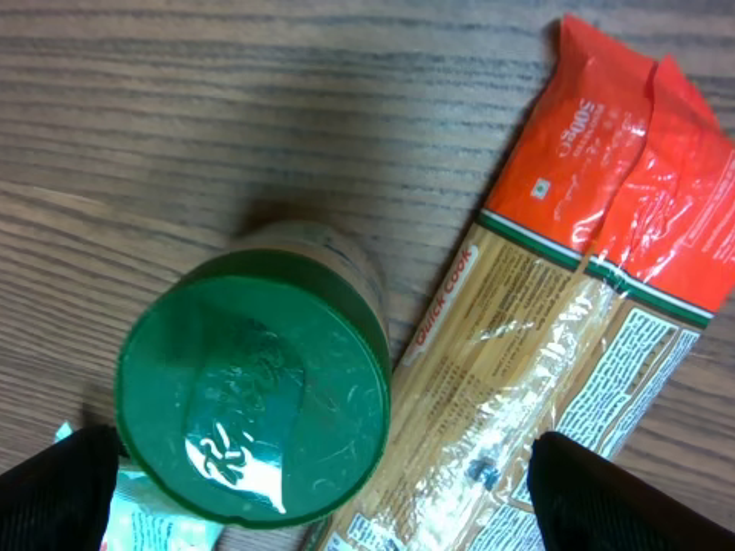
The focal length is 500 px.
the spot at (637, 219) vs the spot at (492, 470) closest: the spot at (637, 219)
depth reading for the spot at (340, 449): 4.5 inches
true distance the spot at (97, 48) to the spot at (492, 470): 8.0 inches
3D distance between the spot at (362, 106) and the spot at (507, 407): 4.5 inches
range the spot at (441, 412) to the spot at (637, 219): 3.4 inches
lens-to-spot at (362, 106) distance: 6.9 inches
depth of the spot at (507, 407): 6.5 inches
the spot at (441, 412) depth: 6.8 inches
